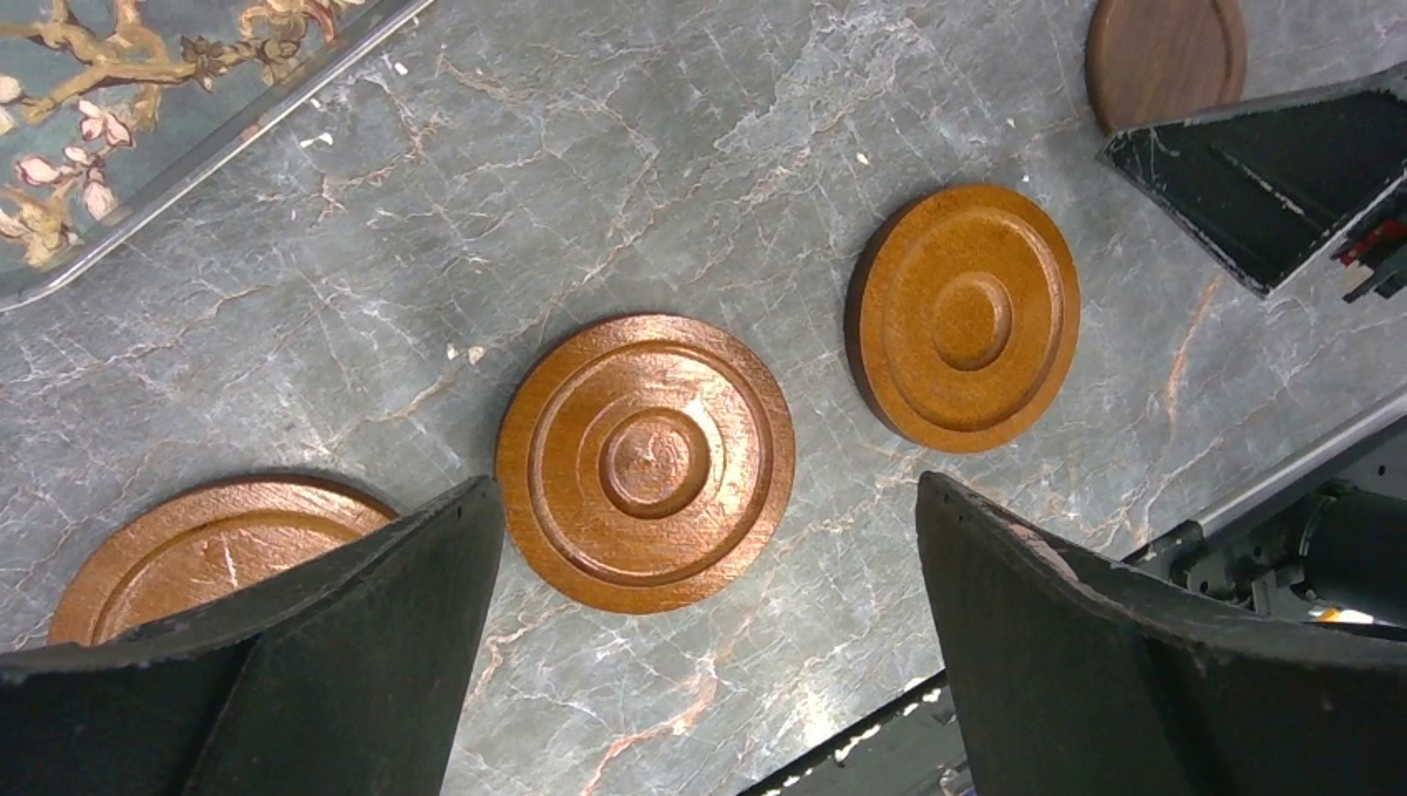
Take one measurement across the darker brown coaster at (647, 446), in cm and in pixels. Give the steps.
Actual size ≈ 10.7 cm
Edge pixels: (617, 321), (677, 606)
Size in pixels = √((677 - 617)² + (606 - 321)²) = 291 px
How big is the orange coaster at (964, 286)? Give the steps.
Actual size ≈ 10.6 cm
Edge pixels: (963, 188), (963, 451)
Size in pixels = 451 - 188 = 263 px
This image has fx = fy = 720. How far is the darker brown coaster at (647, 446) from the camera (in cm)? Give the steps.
Depth = focal length × actual size / size in pixels = 720 × 10.7 / 291 = 26.5 cm
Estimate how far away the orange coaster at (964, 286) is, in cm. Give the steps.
Depth = focal length × actual size / size in pixels = 720 × 10.6 / 263 = 29.0 cm
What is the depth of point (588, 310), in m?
0.251
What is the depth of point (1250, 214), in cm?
23.1
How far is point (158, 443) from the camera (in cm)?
21.4
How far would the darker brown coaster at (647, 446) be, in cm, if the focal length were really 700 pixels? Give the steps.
Depth = focal length × actual size / size in pixels = 700 × 10.7 / 291 = 25.7 cm
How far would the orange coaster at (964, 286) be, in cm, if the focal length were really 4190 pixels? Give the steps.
Depth = focal length × actual size / size in pixels = 4190 × 10.6 / 263 = 168.9 cm
